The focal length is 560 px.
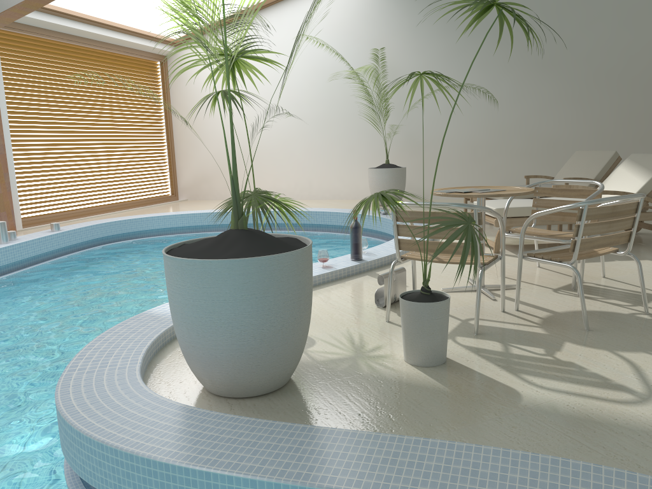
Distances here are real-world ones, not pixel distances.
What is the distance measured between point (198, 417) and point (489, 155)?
8849mm

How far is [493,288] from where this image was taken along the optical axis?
405 cm

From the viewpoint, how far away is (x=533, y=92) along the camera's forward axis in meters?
9.58

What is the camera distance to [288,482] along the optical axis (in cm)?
169

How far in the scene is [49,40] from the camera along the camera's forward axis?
9.20 meters

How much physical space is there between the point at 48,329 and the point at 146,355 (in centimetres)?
196

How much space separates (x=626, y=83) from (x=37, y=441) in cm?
962

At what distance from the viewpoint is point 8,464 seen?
2.48 m

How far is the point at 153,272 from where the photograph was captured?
630 centimetres

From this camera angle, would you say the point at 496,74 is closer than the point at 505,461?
No

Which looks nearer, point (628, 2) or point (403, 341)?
point (403, 341)

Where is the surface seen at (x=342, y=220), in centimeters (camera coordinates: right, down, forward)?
(24, -36, 840)

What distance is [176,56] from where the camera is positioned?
11.7 meters

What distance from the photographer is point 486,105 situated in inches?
388

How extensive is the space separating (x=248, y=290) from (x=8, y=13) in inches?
259

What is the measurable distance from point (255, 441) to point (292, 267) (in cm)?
71

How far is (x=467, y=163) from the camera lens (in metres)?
10.2

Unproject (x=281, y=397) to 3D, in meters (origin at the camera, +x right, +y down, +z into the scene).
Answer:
(-0.19, 0.66, 2.45)

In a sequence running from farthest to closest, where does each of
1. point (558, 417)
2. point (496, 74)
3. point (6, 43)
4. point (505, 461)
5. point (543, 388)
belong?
point (496, 74), point (6, 43), point (543, 388), point (558, 417), point (505, 461)

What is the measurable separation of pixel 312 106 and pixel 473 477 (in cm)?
984

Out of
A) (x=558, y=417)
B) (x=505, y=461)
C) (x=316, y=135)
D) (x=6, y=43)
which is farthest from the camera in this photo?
(x=316, y=135)

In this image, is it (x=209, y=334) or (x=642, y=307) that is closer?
(x=209, y=334)

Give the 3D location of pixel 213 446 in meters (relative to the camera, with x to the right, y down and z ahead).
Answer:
(-0.38, 0.68, 1.91)
